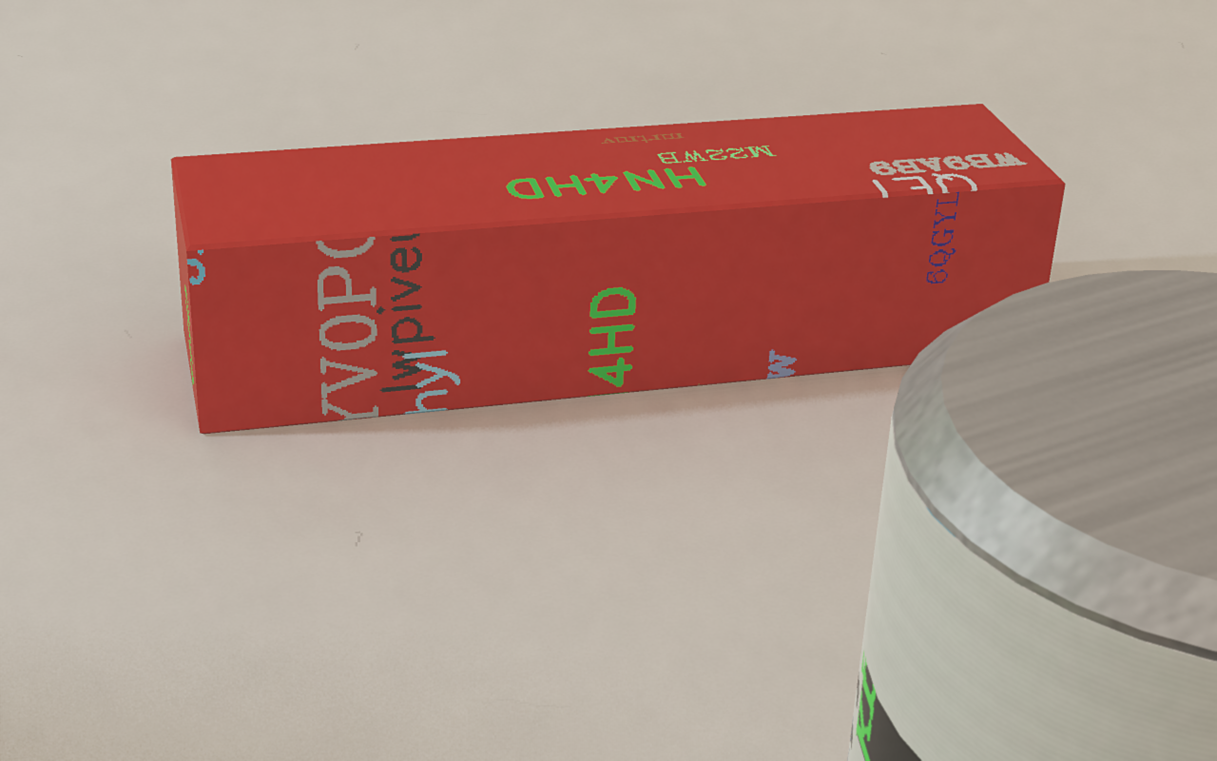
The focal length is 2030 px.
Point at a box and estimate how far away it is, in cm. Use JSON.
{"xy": [595, 260], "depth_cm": 40.8}
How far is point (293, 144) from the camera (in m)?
0.530
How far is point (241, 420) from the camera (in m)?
0.406
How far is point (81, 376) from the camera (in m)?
0.424
